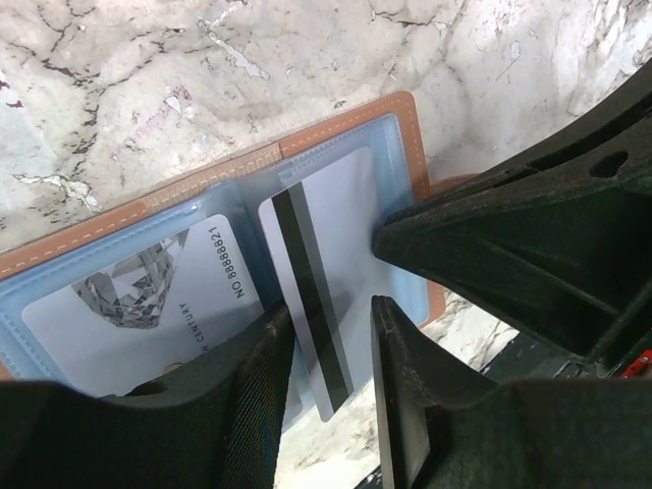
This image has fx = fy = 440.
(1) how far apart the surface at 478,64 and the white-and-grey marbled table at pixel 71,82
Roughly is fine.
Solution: 0.15 meters
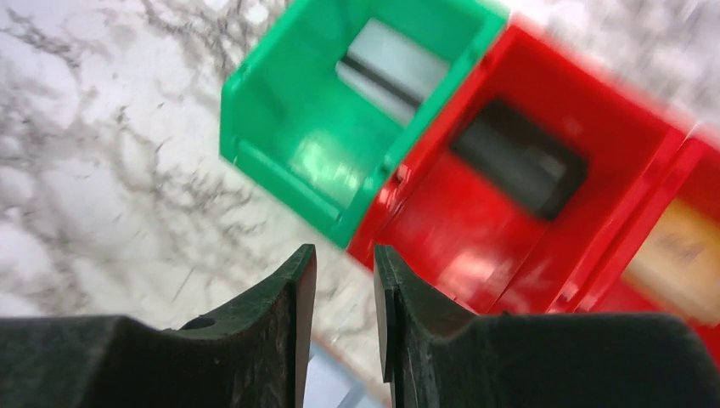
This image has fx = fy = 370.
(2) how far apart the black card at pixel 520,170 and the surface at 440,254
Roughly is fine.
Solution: 0.09 meters
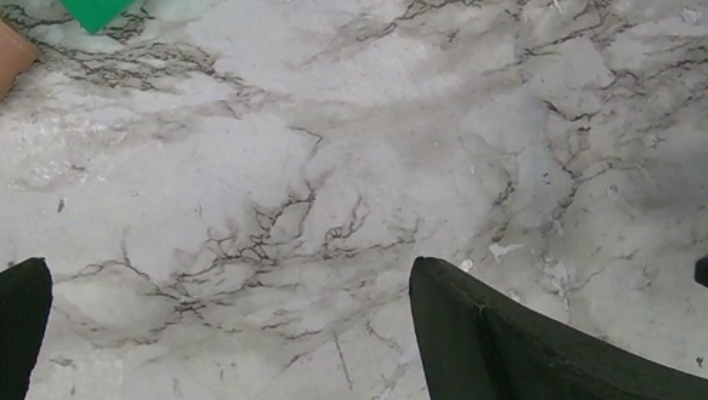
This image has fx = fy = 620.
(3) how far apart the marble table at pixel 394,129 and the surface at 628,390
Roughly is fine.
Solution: 0.24 meters
